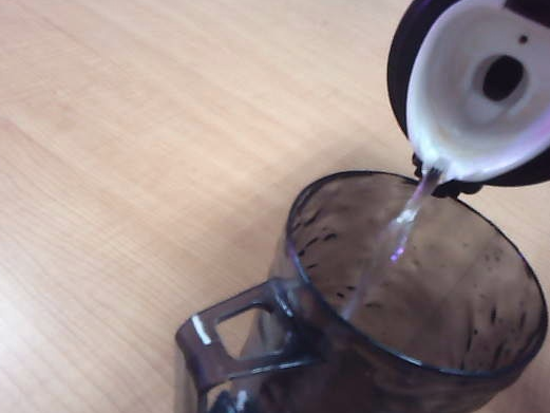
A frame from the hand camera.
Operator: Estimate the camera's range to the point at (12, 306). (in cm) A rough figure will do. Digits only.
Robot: 20
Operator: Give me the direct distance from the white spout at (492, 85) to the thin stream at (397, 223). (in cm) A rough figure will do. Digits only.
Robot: 6
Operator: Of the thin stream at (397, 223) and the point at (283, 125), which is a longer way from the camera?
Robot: point at (283, 125)
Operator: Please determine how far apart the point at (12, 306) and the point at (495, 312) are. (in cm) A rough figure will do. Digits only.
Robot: 18
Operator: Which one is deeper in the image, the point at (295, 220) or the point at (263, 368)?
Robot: point at (295, 220)
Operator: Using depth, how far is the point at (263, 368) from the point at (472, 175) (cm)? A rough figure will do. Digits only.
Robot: 10
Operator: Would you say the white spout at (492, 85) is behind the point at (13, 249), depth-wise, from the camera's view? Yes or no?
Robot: No.
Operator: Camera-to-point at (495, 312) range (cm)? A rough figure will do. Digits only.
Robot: 15
